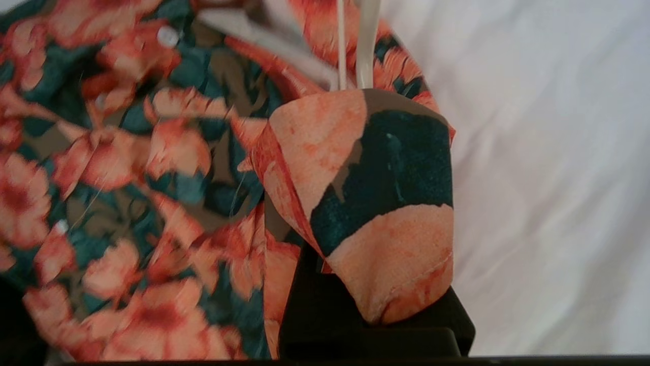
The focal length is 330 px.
Q: Please tell me the depth of point (590, 181) as seen from the camera. [millimetres]
A: 210
Q: From this vantage point, how far off is point (64, 138)? [millimetres]
A: 310
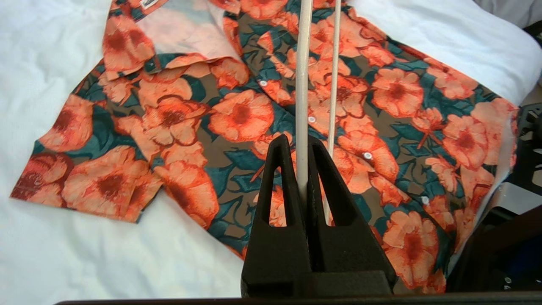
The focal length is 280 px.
Q: Please tell me the depth of the shirt at pixel (237, 114) as seen from the camera. [millimetres]
A: 440
Q: From this vantage point, how far off is point (377, 16)? [millimetres]
A: 566
